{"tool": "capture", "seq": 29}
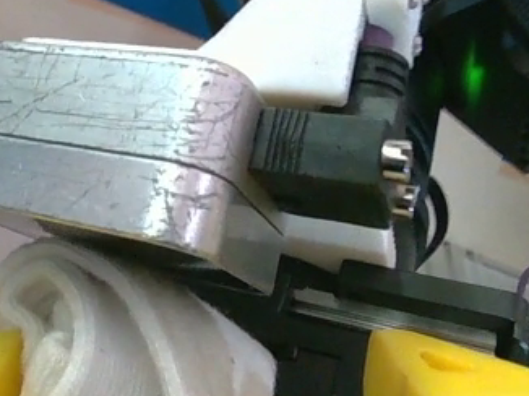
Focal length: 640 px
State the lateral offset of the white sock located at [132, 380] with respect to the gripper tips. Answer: Left 0.8 centimetres.
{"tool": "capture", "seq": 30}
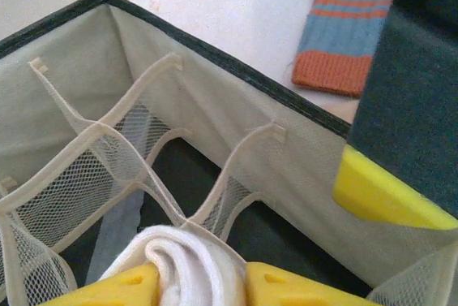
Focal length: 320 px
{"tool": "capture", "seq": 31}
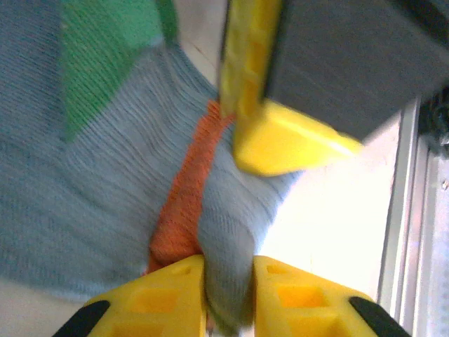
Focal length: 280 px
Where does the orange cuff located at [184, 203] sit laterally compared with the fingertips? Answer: Left 1.5 centimetres.
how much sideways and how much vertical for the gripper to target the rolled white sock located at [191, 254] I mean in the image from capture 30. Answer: Left 0.4 centimetres, up 1.1 centimetres.
